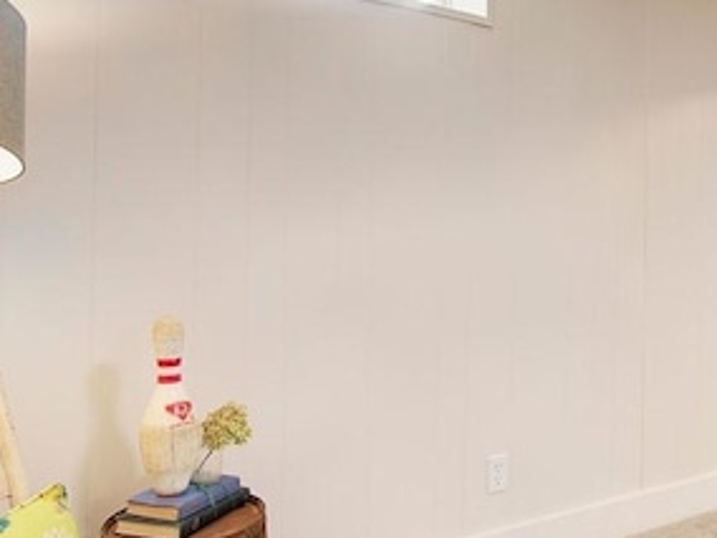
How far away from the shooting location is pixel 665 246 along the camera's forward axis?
2937mm

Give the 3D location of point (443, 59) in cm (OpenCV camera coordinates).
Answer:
(28, -69, 246)

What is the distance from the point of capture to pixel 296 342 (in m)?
2.31

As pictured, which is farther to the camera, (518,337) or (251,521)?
(518,337)

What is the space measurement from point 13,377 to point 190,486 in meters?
0.49

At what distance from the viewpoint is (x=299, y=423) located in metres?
2.33

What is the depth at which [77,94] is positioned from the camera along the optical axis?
205cm

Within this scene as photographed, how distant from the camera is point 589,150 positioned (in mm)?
2740

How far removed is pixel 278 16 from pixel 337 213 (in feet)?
1.94

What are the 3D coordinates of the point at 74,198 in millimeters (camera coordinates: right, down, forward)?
(-673, -182, 2062)

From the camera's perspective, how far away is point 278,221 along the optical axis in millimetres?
2273

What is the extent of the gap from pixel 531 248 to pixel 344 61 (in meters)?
0.92

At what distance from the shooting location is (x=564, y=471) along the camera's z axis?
276 cm

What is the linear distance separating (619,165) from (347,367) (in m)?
1.31

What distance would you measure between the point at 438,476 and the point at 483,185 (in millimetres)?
974

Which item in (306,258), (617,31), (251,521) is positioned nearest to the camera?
(251,521)

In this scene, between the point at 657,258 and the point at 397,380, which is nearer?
the point at 397,380

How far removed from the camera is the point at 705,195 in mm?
3022

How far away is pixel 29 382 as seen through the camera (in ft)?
6.74

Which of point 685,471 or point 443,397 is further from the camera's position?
point 685,471

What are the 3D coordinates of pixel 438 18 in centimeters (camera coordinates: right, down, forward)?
(26, -82, 244)

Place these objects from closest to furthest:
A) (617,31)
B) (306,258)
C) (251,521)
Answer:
(251,521) < (306,258) < (617,31)

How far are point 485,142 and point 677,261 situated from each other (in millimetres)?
1060
